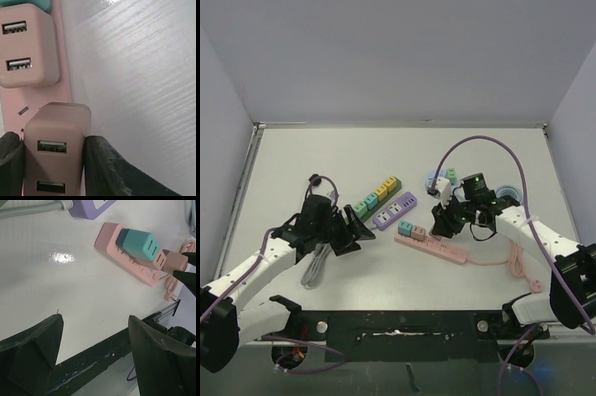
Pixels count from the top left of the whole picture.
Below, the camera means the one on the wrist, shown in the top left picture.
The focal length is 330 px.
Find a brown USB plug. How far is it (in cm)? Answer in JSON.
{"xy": [54, 167], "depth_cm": 13.4}
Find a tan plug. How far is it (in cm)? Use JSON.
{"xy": [26, 48], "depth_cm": 16.0}
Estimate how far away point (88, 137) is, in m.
0.132
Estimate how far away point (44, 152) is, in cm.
13.4
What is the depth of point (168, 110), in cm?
22.0
